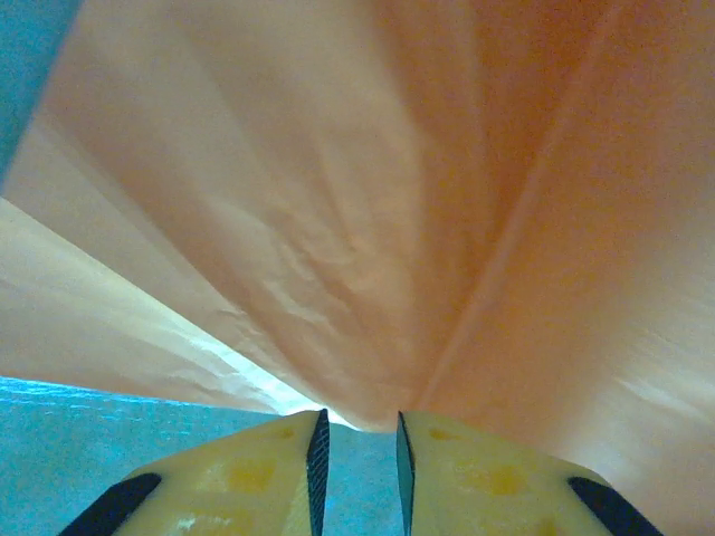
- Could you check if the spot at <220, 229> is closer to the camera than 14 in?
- Yes.
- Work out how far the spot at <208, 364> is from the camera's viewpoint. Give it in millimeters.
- Somewhere near 227 mm.
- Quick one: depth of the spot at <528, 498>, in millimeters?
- Close to 60 mm.
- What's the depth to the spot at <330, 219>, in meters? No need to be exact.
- The spot at <330, 219> sits about 0.24 m away.
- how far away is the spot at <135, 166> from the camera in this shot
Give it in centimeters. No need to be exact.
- That's 18 cm.
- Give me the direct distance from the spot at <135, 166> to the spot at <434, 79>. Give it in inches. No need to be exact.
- My estimate is 7 in.
